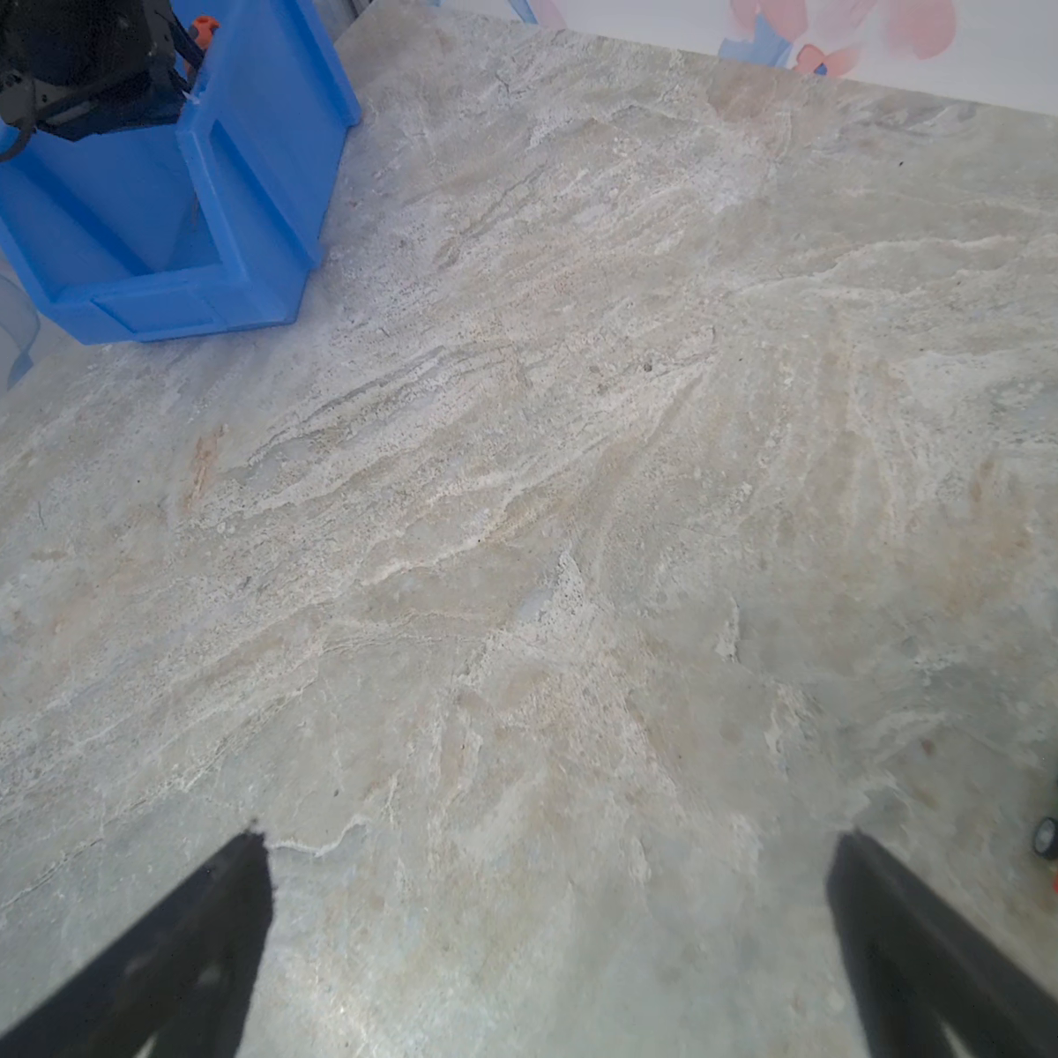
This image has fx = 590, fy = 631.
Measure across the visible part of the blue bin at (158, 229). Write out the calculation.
Real size ≈ 25.2 cm
Edges: (46, 314), (344, 74)
Size in the image = √((344 - 46)² + (314 - 74)²) = 383 px
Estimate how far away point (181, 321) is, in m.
0.37
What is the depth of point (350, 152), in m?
0.45
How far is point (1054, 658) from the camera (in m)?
0.23
